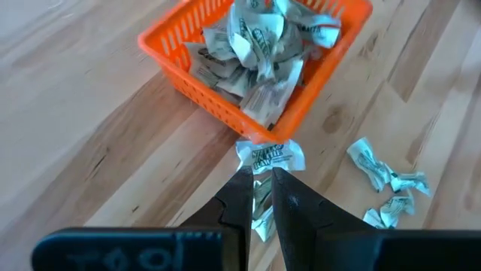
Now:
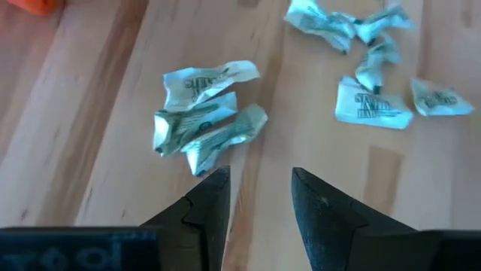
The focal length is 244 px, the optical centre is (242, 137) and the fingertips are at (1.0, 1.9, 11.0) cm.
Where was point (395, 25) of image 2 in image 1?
[418, 188]
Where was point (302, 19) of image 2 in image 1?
[359, 156]
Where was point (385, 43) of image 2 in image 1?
[407, 197]
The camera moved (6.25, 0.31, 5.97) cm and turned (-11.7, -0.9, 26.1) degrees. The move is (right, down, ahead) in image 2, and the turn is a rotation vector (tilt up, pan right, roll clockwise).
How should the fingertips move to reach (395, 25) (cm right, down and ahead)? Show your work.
In image 1: (418, 188)
Lens distortion: small
Without the rotation = (418, 188) rotated by (11.7, 0.9, -26.1) degrees = (419, 55)
Shift in y = 55 − 25 = 30 px
Pixels from centre = 55 − 137 = -82 px
Depth = (focal length × move down − pixels from centre × move ahead) ÷ shift = (244 × 0.31 − (-82) × 5.97) ÷ 30 = (75.64 − (-489.54)) ÷ 30 = 565.18 ÷ 30 = 18.8 cm
Right of the camera ≈ 11.9 cm
Down from the camera ≈ -8.8 cm
From the fingertips = (right, down, depth) − fingertips = (11.9, -8.8, 18.8) − (1.0, 1.9, 11.0) = (10.9, -10.7, 7.8) cm
Would closing now pinch that exact spot? no
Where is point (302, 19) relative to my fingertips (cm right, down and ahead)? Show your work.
In image 1: (359, 156)
Lens distortion: small
Without the rotation = (359, 156) rotated by (11.7, 0.9, -26.1) degrees = (352, 51)
Shift in x = 352 − 302 = 50 px
Pixels from centre = 352 − 242 = 110 px
Depth = (focal length × move right − pixels from centre × move ahead) ÷ shift = (244 × 6.25 − 110 × 5.97) ÷ 50 = (1525 − 656.7) ÷ 50 = 868.3 ÷ 50 = 17.4 cm
Right of the camera = (x − centre x) × depth ÷ focal length = (302 − 242) × 17.4 ÷ 244 = 4.3 cm
Down from the camera = (y − centre y) × depth ÷ focal length = (19 − 137) × 17.4 ÷ 244 = -8.4 cm
From the fingertips = (right, down, depth) − fingertips = (4.3, -8.4, 17.4) − (1.0, 1.9, 11.0) = (3.3, -10.3, 6.4) cm
Would closing now pinch that exact spot? no
